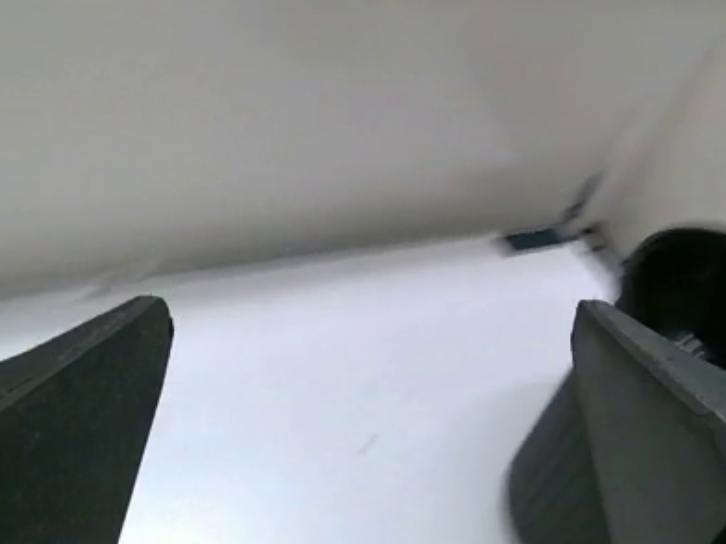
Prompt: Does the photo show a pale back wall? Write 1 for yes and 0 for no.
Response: 1

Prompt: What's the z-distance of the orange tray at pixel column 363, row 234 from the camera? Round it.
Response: No orange tray in view.

